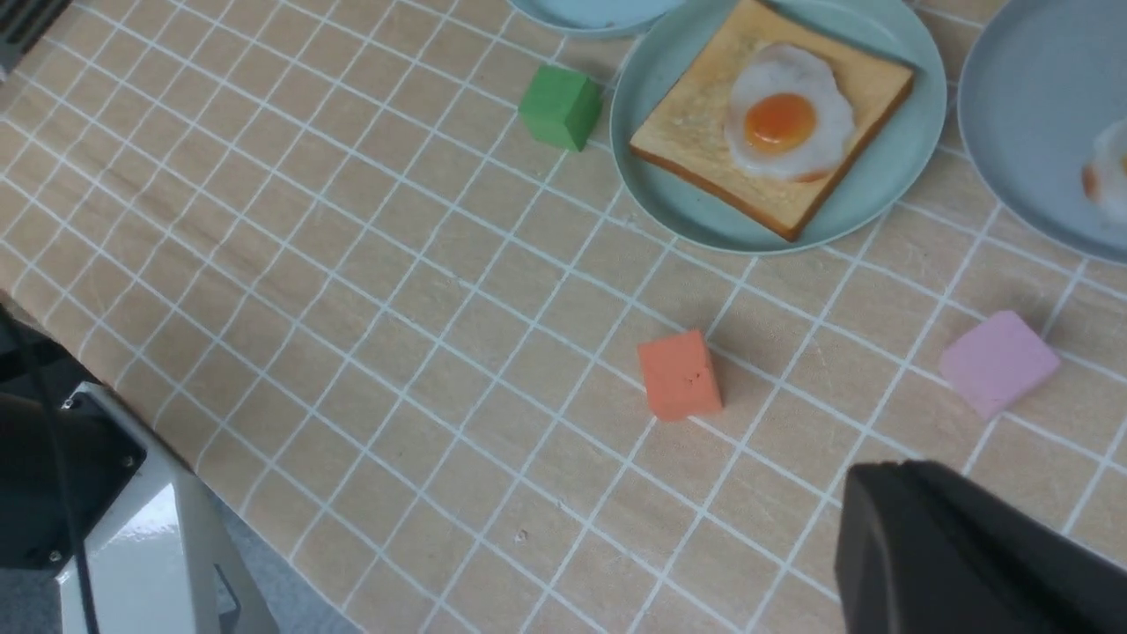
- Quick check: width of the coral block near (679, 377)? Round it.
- Approximately 3 centimeters.
